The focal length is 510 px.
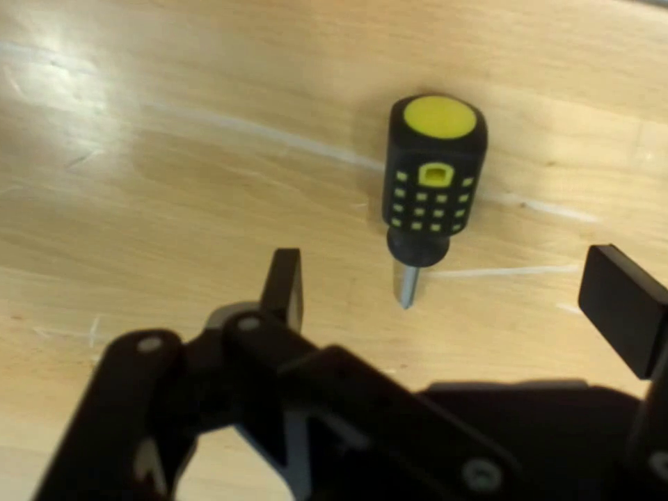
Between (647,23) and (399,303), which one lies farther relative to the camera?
(399,303)

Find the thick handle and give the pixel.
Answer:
[435, 156]

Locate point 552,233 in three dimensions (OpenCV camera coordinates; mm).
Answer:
(94, -7, 214)

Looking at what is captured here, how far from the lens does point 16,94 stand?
21.6 cm

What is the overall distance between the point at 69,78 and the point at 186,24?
5.6 cm

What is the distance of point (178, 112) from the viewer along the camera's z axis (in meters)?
0.21

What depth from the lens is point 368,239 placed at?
0.23 m

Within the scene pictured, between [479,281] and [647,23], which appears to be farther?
[479,281]

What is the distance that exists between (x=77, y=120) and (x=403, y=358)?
0.619 ft

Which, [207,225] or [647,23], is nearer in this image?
[647,23]

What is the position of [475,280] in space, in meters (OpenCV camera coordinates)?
(0.066, 0.014, 0.235)

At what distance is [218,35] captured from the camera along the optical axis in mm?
189

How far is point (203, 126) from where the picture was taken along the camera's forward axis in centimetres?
21.1

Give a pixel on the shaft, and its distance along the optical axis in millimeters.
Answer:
[408,285], 236 millimeters

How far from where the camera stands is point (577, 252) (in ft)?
0.71

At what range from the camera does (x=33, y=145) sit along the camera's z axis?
9.00 inches

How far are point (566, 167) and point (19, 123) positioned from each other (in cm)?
22.5

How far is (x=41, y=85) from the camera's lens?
212 mm

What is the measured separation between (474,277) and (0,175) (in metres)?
0.22
